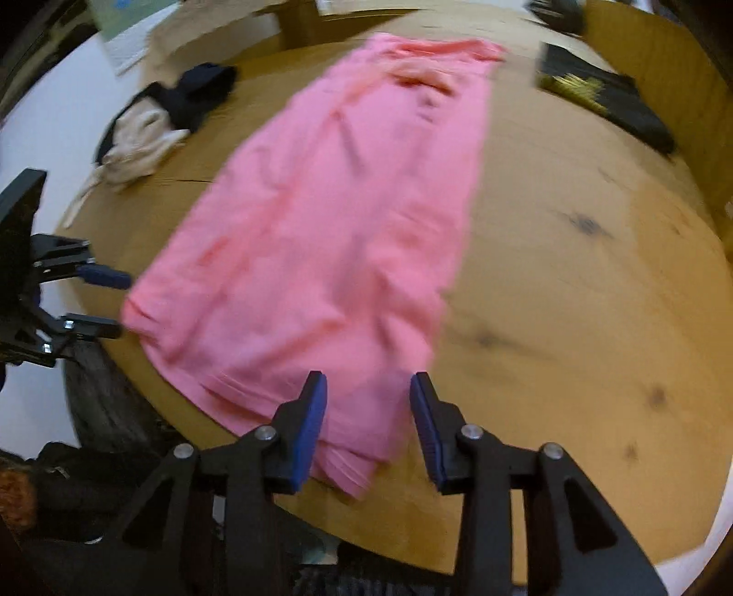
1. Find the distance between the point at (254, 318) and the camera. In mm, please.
155 mm.
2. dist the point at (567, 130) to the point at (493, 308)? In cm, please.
21.5 cm.
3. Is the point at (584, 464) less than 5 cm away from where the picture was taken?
No.
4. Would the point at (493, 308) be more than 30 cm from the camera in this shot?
No.
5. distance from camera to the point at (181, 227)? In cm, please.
20.7 cm.
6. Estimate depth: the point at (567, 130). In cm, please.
17.8 cm.
